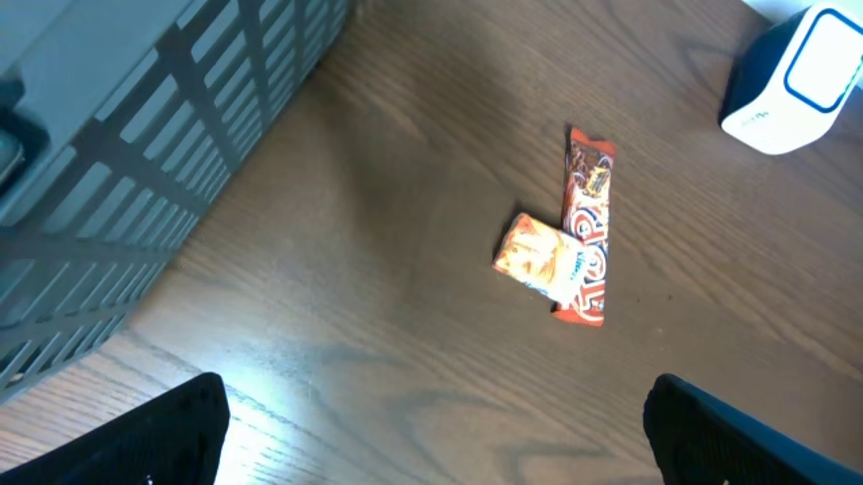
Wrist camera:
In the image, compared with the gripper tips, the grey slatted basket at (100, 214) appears higher.
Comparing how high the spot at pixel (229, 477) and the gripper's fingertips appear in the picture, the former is lower.
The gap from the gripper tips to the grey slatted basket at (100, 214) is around 0.16 m.
